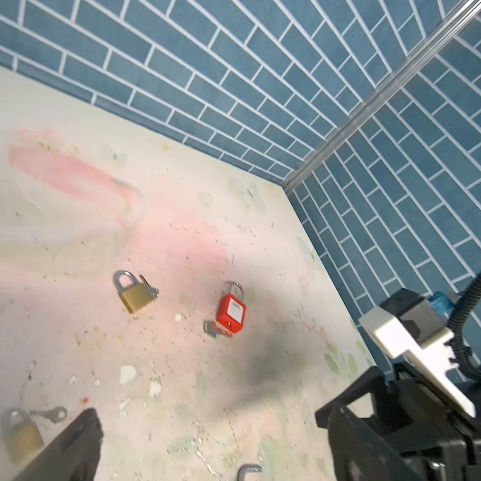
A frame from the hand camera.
Prompt: Tapping the brass padlock located at (140, 293) on its left side as the camera sees it: will that move the brass padlock located at (140, 293) away from the red padlock located at (231, 311)?
Response: no

Prompt: If a plate must go to the left of both the red padlock located at (231, 311) and the brass padlock located at (140, 293) in the image, which one must it go beside, the red padlock located at (231, 311) or the brass padlock located at (140, 293)?
Response: the brass padlock

